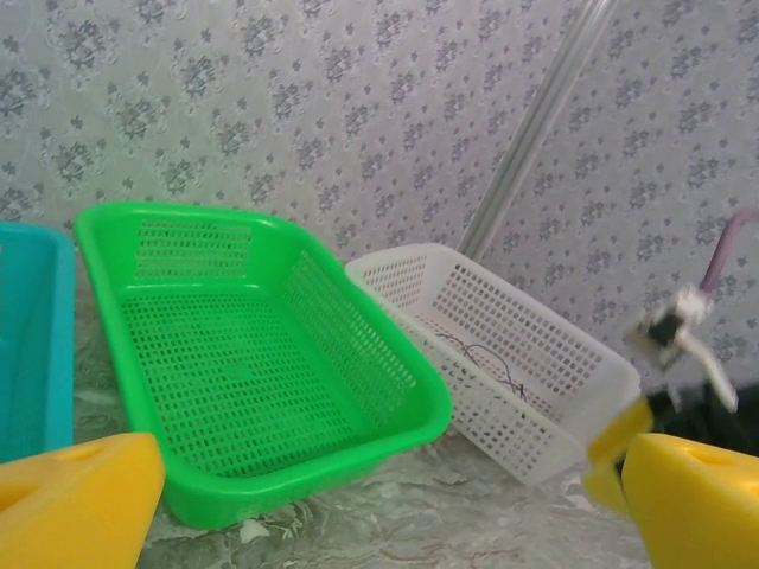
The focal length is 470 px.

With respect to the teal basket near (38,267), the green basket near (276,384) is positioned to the right in the frame.
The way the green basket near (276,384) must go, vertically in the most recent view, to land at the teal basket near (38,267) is up.
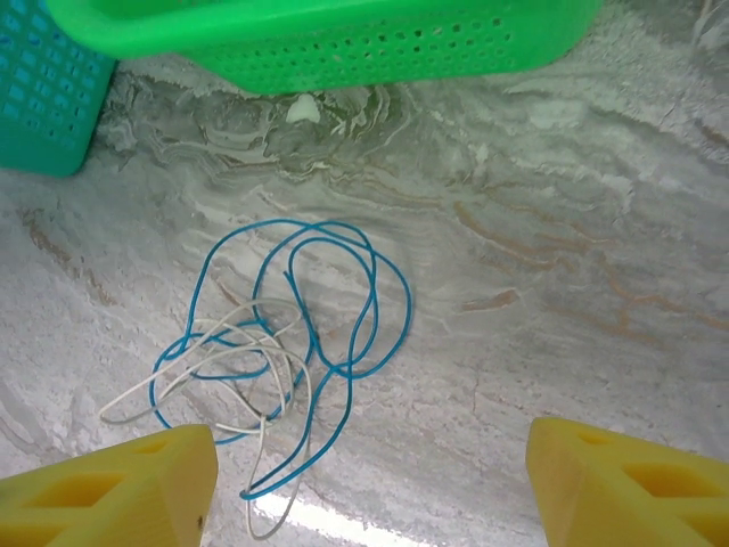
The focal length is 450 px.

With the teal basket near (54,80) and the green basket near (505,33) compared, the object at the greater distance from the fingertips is the teal basket.
